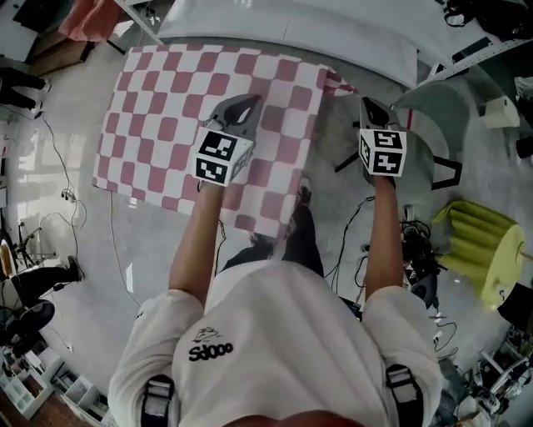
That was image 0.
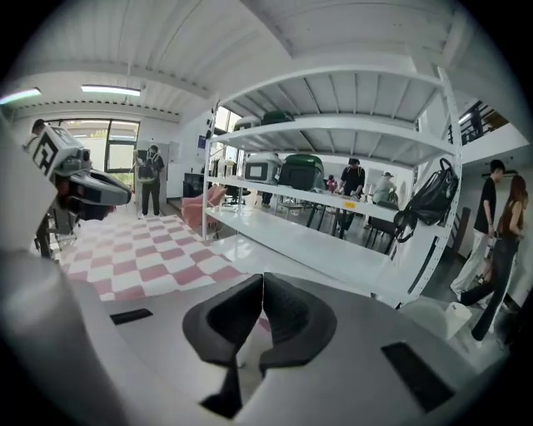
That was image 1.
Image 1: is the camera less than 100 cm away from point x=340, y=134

yep

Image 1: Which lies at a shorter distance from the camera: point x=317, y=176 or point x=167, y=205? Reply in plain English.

Going with point x=317, y=176.

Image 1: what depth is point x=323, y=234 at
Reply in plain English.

It's roughly 119.8 cm from the lens.

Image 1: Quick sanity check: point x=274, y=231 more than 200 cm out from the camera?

nope

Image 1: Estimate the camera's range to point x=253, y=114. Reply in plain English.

Approximately 132.4 cm.

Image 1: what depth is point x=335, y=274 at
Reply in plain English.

About 65.6 cm from the camera.

